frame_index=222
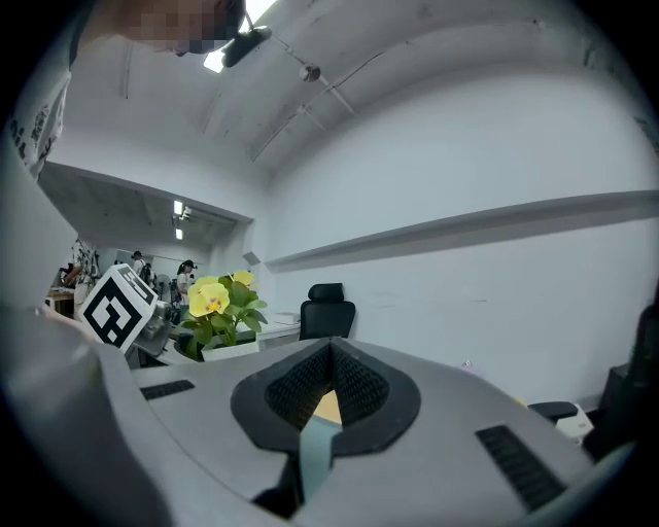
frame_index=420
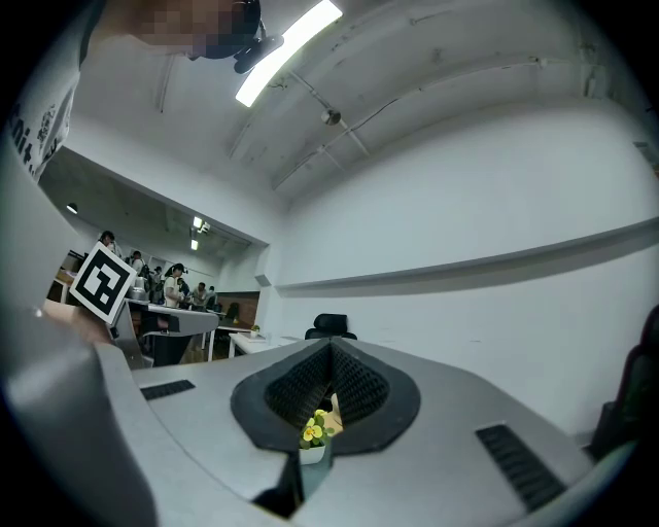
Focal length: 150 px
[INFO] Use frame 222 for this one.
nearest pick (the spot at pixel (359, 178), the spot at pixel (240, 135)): the spot at pixel (359, 178)
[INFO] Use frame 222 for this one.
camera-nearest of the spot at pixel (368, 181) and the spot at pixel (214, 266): the spot at pixel (368, 181)
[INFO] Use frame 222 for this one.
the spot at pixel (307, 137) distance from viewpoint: 1.9 meters
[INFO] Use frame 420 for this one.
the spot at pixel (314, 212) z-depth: 2.2 meters
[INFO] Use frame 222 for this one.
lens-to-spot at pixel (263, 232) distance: 2.3 meters
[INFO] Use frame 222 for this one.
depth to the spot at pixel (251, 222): 2.3 meters
